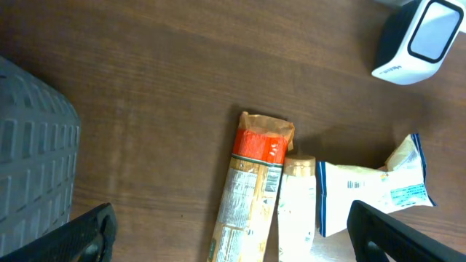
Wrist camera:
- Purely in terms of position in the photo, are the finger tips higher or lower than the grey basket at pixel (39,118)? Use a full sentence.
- The finger tips are lower in the photo.
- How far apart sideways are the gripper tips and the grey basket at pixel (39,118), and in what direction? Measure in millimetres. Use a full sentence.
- Compared with the fingertips, the grey basket at pixel (39,118) sits off to the side by 155 mm left.
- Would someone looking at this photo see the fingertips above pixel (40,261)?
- Yes.
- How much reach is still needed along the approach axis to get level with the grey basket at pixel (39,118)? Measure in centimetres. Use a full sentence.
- Only counting the approach direction, the grey basket at pixel (39,118) is forward of the fingertip plane by 10.1 cm.
